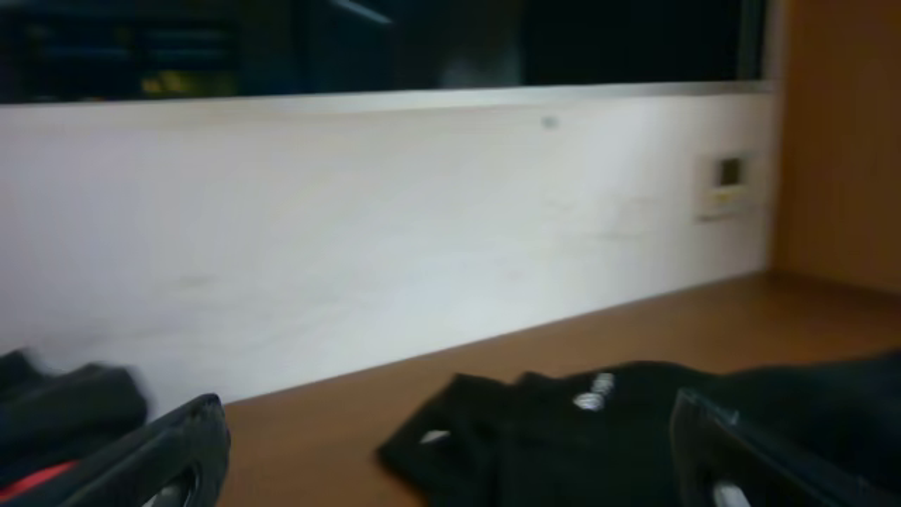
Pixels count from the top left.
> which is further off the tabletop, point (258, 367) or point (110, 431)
Point (110, 431)
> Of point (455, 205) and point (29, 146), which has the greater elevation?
Point (29, 146)
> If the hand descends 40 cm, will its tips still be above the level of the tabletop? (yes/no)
No
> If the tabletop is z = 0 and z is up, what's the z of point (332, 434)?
Approximately 0.0 cm
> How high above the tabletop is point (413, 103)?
Approximately 36.5 cm
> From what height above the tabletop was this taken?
Approximately 31.3 cm
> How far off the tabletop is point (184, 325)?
Approximately 11.4 cm
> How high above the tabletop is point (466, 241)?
Approximately 16.3 cm
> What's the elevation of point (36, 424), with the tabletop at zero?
Approximately 12.5 cm
